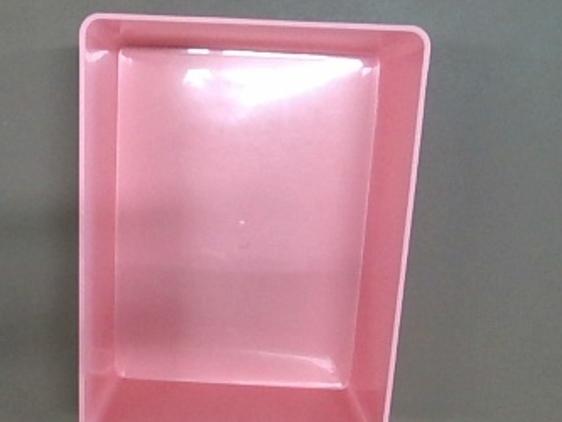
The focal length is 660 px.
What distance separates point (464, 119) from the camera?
0.572m

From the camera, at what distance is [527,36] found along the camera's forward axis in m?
0.565

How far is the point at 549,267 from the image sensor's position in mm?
600

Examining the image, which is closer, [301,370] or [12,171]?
[12,171]

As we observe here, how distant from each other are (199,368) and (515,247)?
30.1 centimetres

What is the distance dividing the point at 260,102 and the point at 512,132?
0.212m

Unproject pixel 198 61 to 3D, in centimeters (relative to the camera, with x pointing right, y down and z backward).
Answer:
(-7.0, -12.4, -54.9)

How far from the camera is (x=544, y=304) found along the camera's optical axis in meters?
0.606

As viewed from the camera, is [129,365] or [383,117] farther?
[129,365]

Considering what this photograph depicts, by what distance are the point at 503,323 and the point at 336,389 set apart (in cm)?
16.1

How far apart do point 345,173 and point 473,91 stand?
12.3 centimetres

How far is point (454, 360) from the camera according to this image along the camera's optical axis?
2.000 feet

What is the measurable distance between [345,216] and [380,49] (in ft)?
0.465

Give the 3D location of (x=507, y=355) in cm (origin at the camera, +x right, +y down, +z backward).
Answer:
(20.4, 13.2, -61.2)

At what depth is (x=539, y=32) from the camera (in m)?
0.565

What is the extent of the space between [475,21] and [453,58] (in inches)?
1.29

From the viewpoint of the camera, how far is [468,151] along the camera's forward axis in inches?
22.73

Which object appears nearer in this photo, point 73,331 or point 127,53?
point 127,53

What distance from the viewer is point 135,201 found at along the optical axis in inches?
22.28

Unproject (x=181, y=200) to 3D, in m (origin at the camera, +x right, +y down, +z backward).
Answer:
(-0.088, -0.009, -0.568)

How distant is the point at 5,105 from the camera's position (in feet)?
1.777
